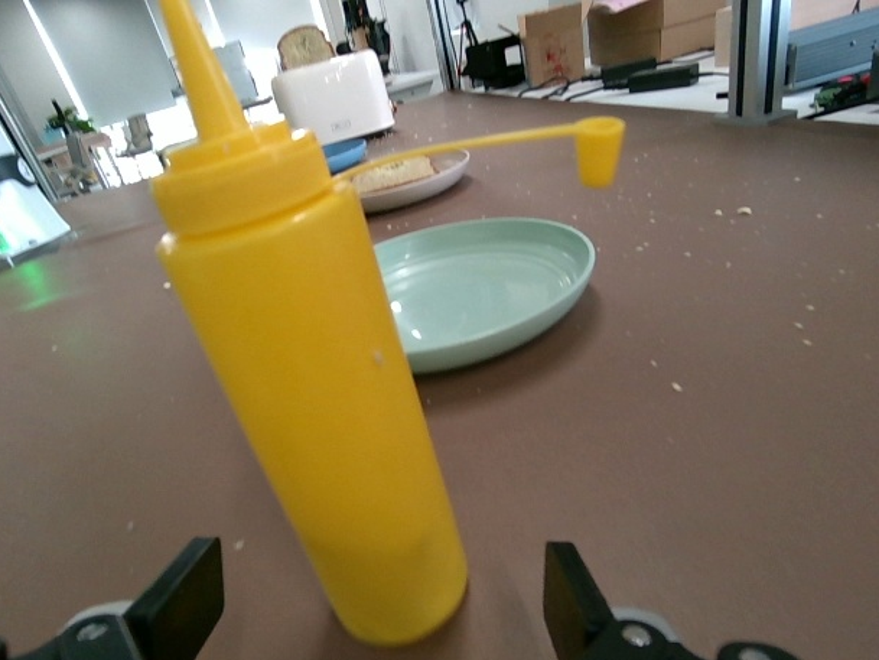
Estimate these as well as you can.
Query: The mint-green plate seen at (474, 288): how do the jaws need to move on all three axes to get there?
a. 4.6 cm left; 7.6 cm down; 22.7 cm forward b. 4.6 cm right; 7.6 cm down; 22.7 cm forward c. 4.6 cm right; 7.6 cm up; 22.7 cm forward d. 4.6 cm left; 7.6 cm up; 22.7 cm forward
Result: c
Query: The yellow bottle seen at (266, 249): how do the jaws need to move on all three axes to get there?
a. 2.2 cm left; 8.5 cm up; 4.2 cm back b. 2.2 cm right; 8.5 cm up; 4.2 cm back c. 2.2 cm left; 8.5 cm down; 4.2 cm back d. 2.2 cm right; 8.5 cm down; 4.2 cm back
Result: a
